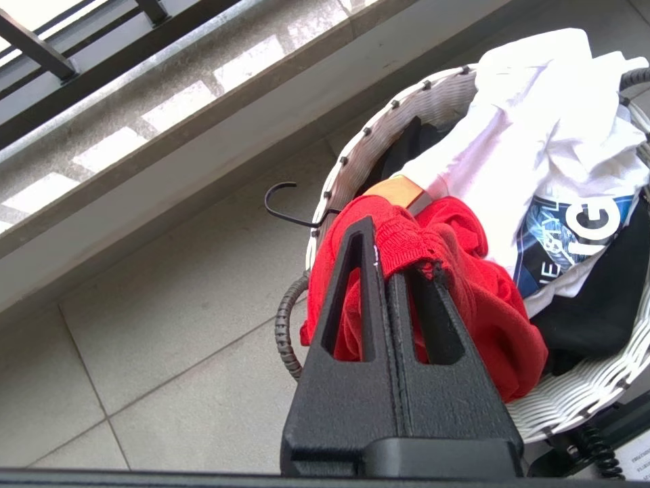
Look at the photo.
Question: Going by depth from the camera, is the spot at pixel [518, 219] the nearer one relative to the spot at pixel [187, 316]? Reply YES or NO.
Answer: YES.

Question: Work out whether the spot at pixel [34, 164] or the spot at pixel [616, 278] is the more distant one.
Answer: The spot at pixel [34, 164].

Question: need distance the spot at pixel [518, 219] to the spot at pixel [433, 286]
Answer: Approximately 349 mm.

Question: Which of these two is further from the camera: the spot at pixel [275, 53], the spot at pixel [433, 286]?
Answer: The spot at pixel [275, 53].

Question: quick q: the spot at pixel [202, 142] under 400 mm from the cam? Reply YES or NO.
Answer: NO.

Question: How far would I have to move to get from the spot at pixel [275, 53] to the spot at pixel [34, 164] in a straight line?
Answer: Approximately 349 mm.

